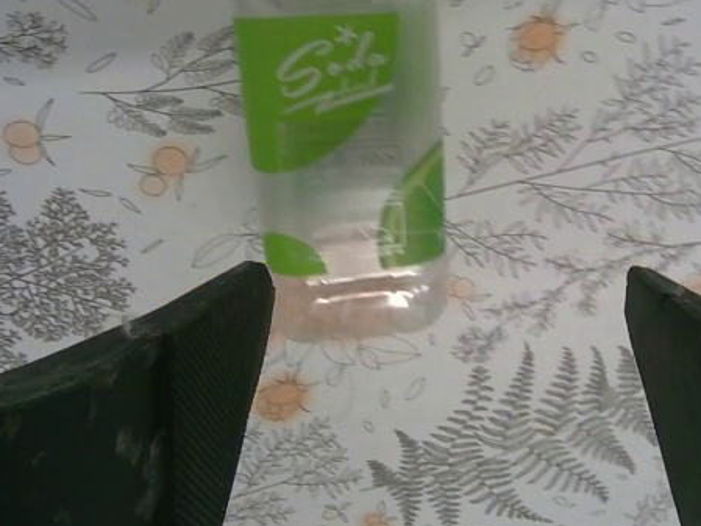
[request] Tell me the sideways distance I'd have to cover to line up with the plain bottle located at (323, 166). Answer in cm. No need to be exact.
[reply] 3 cm to the left or so.
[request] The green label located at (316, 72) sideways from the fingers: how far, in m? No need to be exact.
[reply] Roughly 0.03 m to the left.
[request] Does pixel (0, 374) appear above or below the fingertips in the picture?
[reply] Pixel (0, 374) appears below the fingertips in the picture.
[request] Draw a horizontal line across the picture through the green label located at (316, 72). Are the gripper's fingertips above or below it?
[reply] The gripper's fingertips appear below the green label located at (316, 72) in the picture.
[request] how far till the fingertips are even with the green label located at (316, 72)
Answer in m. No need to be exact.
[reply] Approx. 0.04 m.
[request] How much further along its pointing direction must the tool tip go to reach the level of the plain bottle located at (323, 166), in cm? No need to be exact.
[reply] Roughly 3 cm ahead of the tips.
